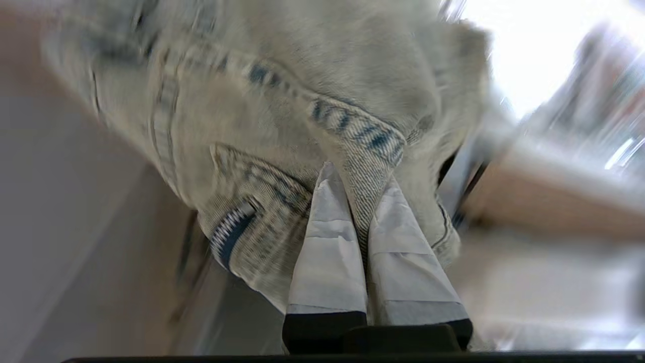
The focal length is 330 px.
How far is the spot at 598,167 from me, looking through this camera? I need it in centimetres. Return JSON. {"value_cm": 48.1}
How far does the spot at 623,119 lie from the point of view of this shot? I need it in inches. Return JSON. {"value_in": 20.5}
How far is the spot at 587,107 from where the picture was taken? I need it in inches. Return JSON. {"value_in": 20.2}
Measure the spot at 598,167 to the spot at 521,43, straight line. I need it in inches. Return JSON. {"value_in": 8.7}
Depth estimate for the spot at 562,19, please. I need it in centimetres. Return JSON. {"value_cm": 54.8}
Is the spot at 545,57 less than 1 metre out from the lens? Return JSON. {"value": true}
